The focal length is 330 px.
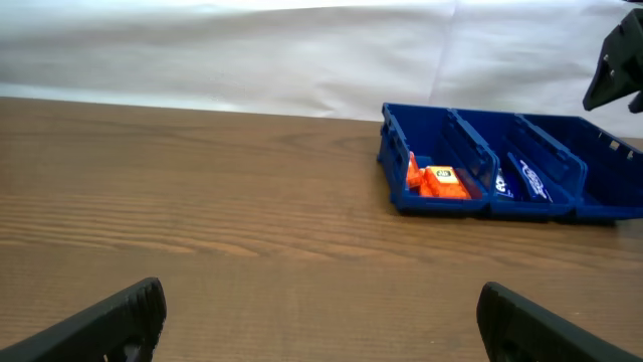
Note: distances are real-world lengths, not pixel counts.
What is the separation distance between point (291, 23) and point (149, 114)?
291 mm

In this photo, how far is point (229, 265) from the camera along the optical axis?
1.013 ft

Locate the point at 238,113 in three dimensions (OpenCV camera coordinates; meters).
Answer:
(-0.139, -0.127, 0.600)

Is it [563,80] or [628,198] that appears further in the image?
[563,80]

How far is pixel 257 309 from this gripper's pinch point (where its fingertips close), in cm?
19.7

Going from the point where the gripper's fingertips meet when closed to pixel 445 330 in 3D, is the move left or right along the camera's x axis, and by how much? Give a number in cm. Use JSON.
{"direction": "right", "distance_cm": 10.8}

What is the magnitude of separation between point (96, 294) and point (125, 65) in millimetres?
424

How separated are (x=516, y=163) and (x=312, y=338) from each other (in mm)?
339

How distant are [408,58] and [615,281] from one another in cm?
39.8

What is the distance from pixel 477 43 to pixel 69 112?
691mm

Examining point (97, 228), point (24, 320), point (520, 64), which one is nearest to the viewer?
point (24, 320)

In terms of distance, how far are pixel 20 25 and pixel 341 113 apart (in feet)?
1.758

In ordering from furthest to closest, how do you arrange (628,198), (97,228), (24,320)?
(628,198)
(97,228)
(24,320)

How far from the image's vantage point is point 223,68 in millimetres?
552

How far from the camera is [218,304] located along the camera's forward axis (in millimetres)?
275

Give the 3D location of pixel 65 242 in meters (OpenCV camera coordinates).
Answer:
(-0.244, 0.060, 0.317)

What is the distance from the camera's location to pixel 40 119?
525mm

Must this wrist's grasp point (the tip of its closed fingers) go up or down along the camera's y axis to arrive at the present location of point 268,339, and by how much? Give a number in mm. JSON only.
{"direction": "down", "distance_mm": 87}

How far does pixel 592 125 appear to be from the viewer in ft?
1.446

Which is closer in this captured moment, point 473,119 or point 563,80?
point 473,119

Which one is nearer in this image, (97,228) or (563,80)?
(97,228)

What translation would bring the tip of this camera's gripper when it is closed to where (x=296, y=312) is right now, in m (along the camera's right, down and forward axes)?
(-0.015, 0.074, 0.177)

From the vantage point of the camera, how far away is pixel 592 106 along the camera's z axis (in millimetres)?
364

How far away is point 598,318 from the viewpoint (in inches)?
11.27

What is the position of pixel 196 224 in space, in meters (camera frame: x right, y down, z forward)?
(-0.127, 0.046, 0.352)

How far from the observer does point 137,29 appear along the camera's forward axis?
0.516 metres

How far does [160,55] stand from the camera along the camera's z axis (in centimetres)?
54.0
